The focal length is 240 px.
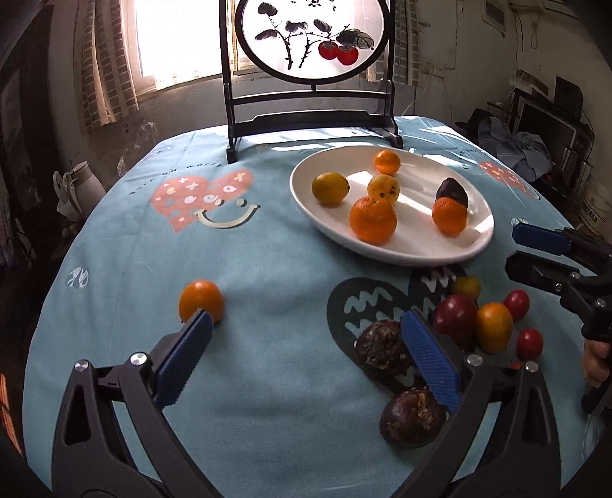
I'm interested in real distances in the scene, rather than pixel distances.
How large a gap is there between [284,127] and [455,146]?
40.4 centimetres

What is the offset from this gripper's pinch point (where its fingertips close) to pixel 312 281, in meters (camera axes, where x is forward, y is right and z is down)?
(0.067, 0.005, -0.002)

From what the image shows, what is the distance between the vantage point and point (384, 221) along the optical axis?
0.670ft

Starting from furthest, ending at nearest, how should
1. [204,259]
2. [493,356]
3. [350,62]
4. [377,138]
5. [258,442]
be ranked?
[377,138] > [350,62] > [204,259] > [493,356] > [258,442]

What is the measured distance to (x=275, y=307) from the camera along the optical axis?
18.2cm

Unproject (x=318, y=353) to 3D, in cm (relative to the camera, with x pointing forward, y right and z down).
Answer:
(15.5, 0.9, 7.9)

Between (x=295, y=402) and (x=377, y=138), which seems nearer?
(x=295, y=402)

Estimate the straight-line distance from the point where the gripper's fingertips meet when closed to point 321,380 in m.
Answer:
0.060

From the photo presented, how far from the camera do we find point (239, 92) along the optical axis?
2.826 feet

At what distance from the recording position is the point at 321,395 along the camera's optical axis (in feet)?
0.432

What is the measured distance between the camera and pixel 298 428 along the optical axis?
11.5cm

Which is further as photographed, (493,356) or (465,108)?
(465,108)

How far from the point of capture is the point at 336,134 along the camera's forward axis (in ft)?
1.594

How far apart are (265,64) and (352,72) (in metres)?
0.173

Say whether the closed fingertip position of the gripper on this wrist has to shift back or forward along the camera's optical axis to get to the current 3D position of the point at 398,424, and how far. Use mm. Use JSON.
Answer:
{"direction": "back", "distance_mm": 34}

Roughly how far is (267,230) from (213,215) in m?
0.073

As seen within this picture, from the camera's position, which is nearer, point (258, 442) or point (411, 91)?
point (258, 442)

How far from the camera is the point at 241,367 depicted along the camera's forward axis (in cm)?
14.5

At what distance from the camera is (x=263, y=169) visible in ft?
1.133

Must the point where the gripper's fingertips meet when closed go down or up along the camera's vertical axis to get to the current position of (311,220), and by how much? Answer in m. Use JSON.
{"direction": "up", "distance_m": 0.055}

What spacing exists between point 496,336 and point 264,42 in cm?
55.4

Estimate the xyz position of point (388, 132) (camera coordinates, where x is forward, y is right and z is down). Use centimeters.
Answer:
(46.1, 18.3, -24.5)

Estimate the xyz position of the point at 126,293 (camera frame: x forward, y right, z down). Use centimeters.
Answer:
(17.7, -17.7, 4.9)

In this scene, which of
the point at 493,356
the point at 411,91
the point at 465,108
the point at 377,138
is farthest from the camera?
the point at 465,108

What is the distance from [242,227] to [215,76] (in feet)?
3.031

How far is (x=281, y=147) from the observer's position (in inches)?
16.48

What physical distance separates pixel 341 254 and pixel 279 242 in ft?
0.207
